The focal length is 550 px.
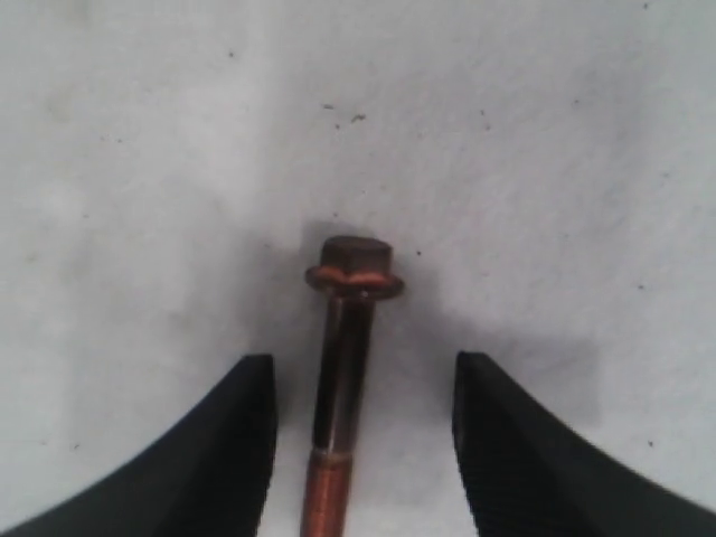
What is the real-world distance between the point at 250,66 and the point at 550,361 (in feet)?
0.308

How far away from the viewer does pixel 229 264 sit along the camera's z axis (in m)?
0.122

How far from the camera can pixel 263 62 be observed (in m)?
0.117

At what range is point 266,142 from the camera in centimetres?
11.9

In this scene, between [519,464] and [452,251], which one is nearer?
[519,464]

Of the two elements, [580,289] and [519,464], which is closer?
[519,464]

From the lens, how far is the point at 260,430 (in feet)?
0.335

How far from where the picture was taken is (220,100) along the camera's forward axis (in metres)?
0.117

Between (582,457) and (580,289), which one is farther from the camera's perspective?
(580,289)

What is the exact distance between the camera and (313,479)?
0.392 ft

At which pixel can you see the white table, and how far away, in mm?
(145,147), 118 mm

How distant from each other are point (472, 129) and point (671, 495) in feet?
0.254

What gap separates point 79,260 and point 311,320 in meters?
0.052

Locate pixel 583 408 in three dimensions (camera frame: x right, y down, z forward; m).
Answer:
(0.052, 0.038, 0.130)

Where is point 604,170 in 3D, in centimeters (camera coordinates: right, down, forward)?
(5.4, -1.6, 12.3)

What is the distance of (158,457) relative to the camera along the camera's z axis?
0.078m

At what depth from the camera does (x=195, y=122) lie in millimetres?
118

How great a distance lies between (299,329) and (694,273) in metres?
0.091

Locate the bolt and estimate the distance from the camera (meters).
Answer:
(342, 370), 0.115 meters
